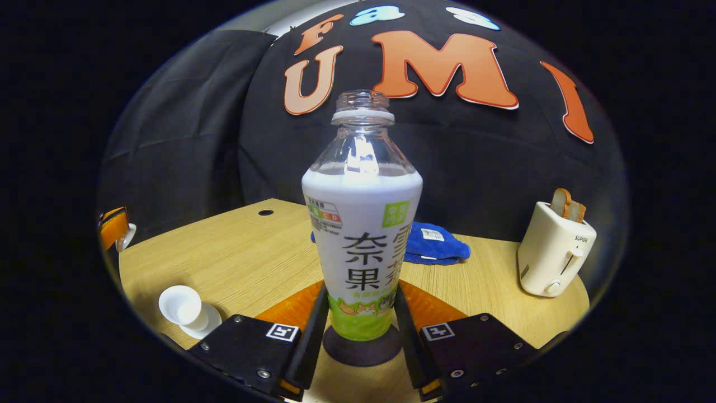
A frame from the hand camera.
- Figure out whether the spot at pixel 282,182 or the spot at pixel 333,281 is nearer the camera.
A) the spot at pixel 282,182 B) the spot at pixel 333,281
- B) the spot at pixel 333,281
- Determine the distance from the spot at pixel 234,125 to the spot at pixel 424,294.
A) 185.9 cm B) 97.2 cm C) 50.9 cm
- B) 97.2 cm
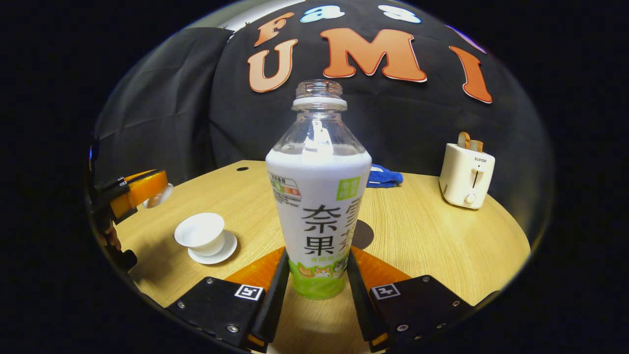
- Figure out whether the spot at pixel 412,124 or the spot at pixel 312,165 is nearer the camera.
A) the spot at pixel 312,165 B) the spot at pixel 412,124
- A) the spot at pixel 312,165
- Determine the distance from the spot at pixel 324,170 to the spot at pixel 441,133.
A) 5.4 cm B) 24.5 cm C) 52.2 cm D) 11.5 cm
- C) 52.2 cm
